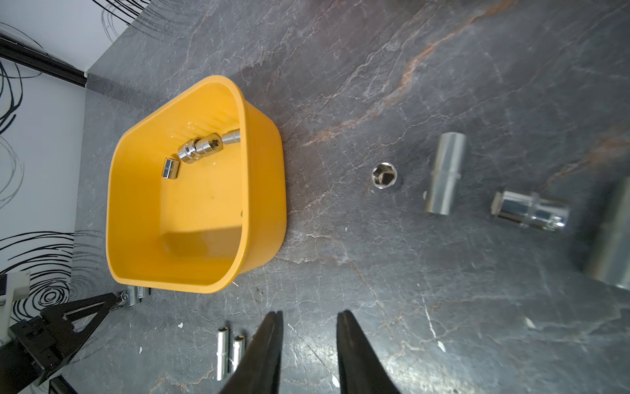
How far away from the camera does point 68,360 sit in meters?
0.300

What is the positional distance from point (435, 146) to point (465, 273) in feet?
0.259

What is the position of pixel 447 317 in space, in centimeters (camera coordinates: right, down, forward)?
(8.9, 7.3, 14.2)

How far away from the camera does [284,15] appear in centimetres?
23.5

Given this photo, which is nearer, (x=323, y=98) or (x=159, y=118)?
(x=323, y=98)

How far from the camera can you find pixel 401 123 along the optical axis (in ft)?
0.543

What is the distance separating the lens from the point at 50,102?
1.871 feet

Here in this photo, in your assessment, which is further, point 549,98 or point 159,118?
point 159,118

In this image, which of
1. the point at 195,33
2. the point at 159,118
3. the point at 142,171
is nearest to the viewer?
the point at 159,118

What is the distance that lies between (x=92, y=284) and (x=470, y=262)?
64.6 cm

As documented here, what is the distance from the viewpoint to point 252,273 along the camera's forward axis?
0.756ft

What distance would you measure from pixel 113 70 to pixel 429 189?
0.674 m

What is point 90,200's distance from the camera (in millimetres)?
506

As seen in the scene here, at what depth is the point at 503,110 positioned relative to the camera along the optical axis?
0.135m

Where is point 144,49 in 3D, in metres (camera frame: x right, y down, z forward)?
(-0.307, -0.257, 0.413)

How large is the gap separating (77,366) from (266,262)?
59.3 centimetres

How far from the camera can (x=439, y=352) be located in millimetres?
142

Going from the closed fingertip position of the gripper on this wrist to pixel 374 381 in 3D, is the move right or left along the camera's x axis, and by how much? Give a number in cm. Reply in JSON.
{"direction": "right", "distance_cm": 1.7}

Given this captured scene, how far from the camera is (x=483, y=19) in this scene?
0.144 meters

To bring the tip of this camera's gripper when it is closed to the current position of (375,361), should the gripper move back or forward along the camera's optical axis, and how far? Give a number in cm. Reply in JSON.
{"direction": "back", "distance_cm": 2.9}

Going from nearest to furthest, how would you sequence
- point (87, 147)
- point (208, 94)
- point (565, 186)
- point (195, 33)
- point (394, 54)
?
point (565, 186) → point (394, 54) → point (208, 94) → point (195, 33) → point (87, 147)

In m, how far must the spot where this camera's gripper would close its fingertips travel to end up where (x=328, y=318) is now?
0.100

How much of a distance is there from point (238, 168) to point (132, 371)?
356mm

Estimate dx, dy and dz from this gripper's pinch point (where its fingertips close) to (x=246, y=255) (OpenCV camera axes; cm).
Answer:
(-4.4, -1.3, 5.7)

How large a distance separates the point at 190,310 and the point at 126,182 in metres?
0.176

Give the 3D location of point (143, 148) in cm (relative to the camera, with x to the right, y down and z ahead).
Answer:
(-21.6, -5.9, 28.8)

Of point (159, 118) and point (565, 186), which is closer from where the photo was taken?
point (565, 186)
